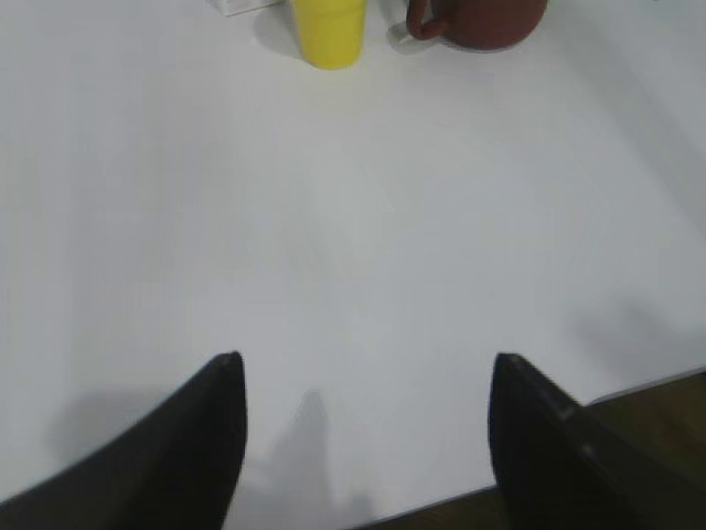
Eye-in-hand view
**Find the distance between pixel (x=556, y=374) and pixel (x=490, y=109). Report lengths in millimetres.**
About 196mm.

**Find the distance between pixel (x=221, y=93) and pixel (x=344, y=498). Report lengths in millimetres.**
About 289mm.

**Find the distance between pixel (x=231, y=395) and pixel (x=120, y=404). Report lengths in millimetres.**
About 200mm.

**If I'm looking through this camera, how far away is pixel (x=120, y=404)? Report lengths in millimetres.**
About 276mm.

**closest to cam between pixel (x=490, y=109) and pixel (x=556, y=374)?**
Pixel (x=556, y=374).

